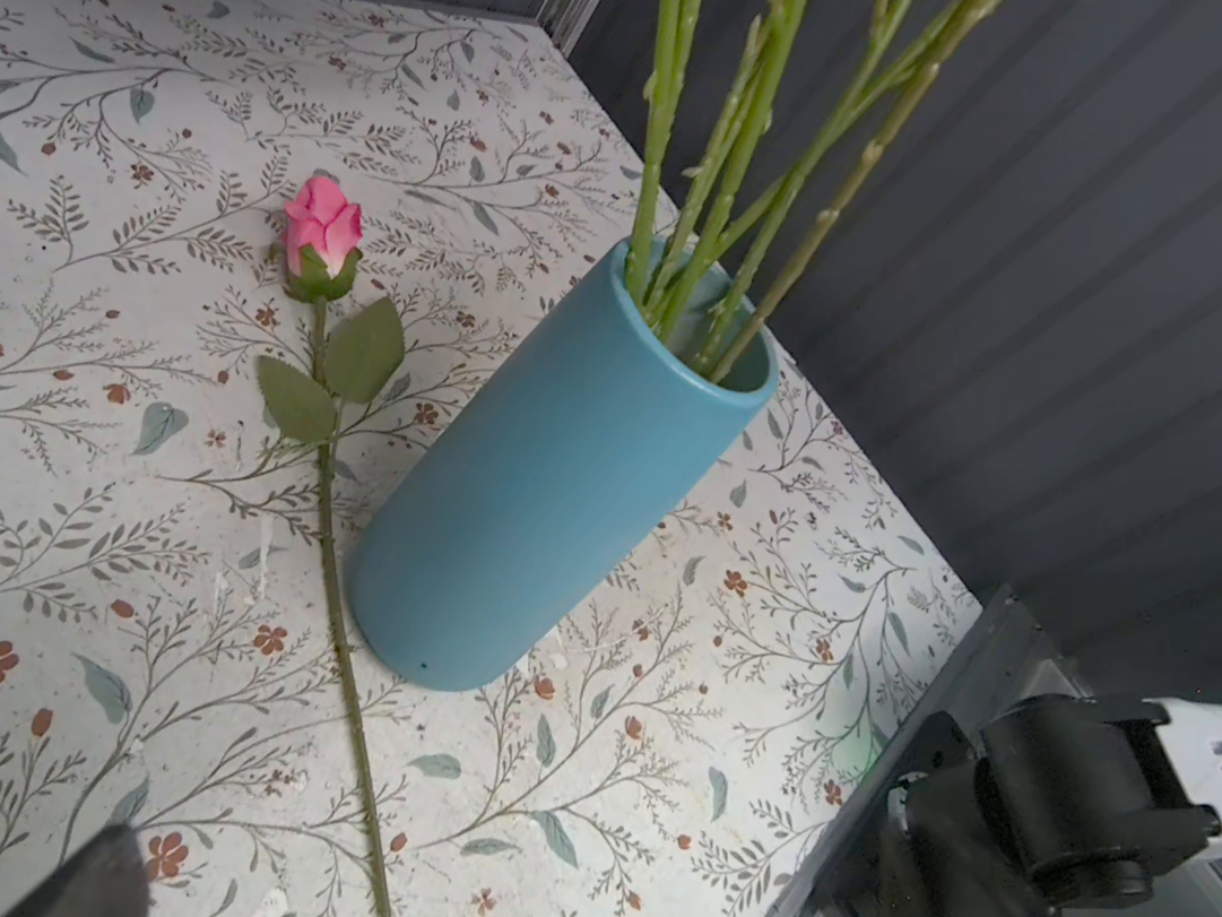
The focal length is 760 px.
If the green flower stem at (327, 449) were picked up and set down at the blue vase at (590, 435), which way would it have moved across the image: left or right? right
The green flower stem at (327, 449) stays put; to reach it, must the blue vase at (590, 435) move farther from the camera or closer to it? farther
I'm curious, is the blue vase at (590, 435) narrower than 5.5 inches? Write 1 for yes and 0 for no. 1
